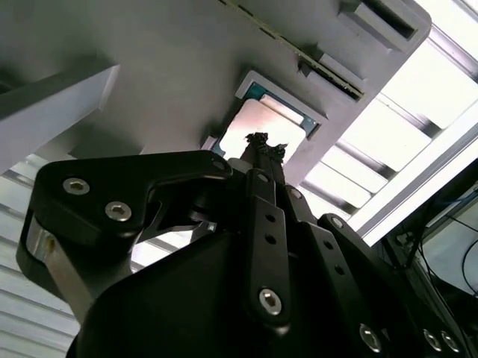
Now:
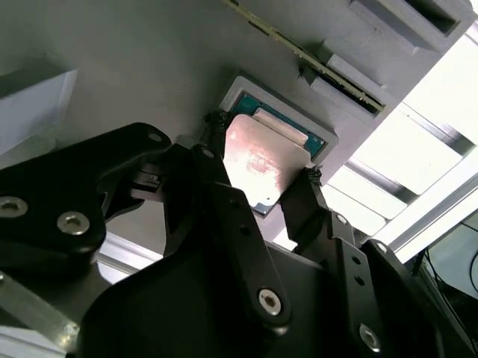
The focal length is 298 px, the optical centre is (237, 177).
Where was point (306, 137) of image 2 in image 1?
[302, 118]
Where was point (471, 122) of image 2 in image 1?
[437, 110]
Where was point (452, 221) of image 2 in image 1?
[425, 196]
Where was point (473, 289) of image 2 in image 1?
[466, 284]
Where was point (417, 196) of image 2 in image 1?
[396, 173]
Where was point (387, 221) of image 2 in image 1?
[372, 195]
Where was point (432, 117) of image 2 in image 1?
[406, 105]
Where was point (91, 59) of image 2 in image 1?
[132, 56]
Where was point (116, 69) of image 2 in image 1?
[152, 64]
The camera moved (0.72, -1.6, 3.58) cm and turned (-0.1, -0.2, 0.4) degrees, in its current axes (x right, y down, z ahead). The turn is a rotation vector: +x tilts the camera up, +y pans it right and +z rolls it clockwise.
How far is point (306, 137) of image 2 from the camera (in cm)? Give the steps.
Match in image 1: (302, 118)
Lens distortion: small
With the camera's turn undone = (302, 118) rotated by (0.1, 0.2, -0.4) degrees = (303, 117)
Parallax in y = 117 - 137 = -20 px
Pixels from centre = 117 - 177 = -60 px
Depth = (focal length × move down - pixels from centre × move ahead) / parallax = (298 × (-1.6) - (-60) × 3.58) / (-20) = (-476.8 - (-214.8)) / (-20) = -262 / (-20) = 13.1 cm
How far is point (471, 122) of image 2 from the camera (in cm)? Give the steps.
Match in image 1: (437, 110)
Lens distortion: small
With the camera's turn undone = (437, 110) rotated by (0.1, 0.2, -0.4) degrees = (438, 108)
Parallax in x = 438 - 471 = -33 px
Pixels from centre = 438 - 237 = 201 px
Depth = (focal length × move right - pixels from centre × move ahead) / parallax = (298 × 0.72 - 201 × 3.58) / (-33) = (214.56 - 719.58) / (-33) = -505.02 / (-33) = 15.3 cm
